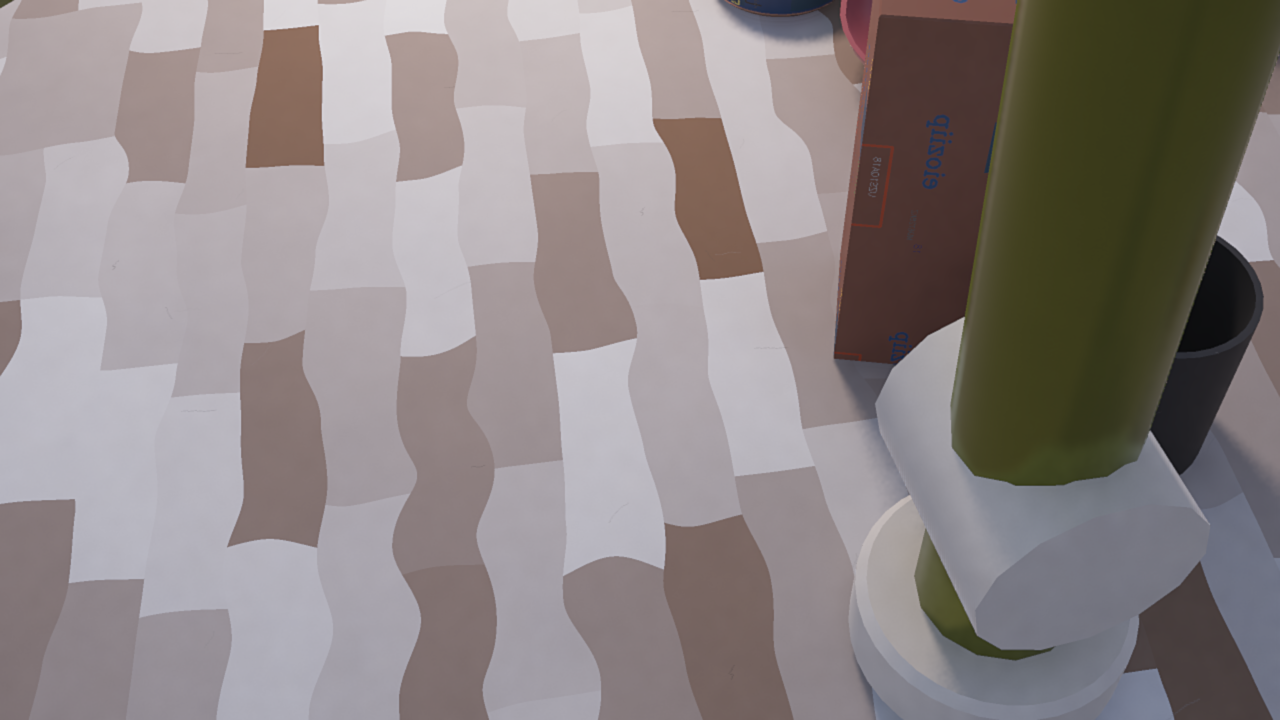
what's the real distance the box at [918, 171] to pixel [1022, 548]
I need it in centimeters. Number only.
19.0
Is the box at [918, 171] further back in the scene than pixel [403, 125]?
No.
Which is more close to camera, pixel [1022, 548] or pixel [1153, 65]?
pixel [1153, 65]
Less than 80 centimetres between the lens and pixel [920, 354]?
Yes.
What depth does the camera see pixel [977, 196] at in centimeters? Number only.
58.9
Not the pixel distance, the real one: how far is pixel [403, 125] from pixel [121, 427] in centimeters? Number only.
23.2
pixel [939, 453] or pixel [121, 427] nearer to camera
pixel [939, 453]
